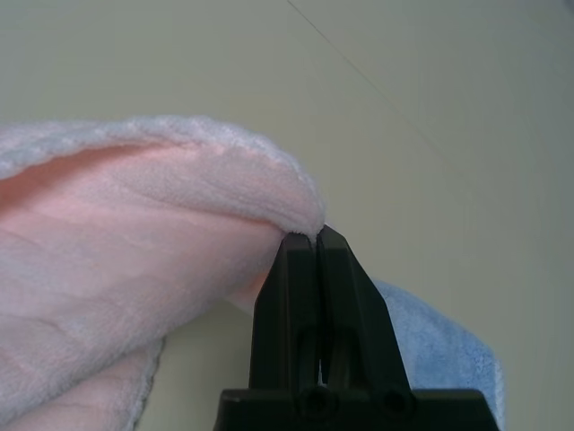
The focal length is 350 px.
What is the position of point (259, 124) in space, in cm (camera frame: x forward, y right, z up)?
(22.4, -1.4, 5.7)

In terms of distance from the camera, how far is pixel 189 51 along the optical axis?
21.3 centimetres

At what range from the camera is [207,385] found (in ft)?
0.545

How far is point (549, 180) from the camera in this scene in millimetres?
373

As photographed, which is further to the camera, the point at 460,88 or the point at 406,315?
the point at 460,88

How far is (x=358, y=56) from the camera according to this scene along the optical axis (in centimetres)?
28.7

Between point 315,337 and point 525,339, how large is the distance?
28.5cm

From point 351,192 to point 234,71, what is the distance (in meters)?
0.110

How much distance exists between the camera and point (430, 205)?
27.6 cm

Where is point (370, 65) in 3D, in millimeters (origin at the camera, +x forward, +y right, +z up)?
(291, 73, 124)

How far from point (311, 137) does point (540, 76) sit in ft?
1.219

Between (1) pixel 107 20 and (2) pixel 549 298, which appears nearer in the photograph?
(1) pixel 107 20

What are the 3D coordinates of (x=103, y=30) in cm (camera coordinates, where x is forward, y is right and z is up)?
(19.0, -9.7, 10.0)

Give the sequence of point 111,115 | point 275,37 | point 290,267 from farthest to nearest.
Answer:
point 275,37 > point 111,115 > point 290,267

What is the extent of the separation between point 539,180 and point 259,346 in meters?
0.401

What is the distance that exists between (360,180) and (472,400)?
0.196 m

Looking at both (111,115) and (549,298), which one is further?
(549,298)

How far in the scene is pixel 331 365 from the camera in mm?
85

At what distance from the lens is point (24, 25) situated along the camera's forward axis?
170 mm

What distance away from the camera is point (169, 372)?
0.161 m

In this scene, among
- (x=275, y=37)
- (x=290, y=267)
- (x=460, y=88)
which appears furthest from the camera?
(x=460, y=88)

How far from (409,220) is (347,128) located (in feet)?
0.267

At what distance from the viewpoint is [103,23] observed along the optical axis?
19.1cm
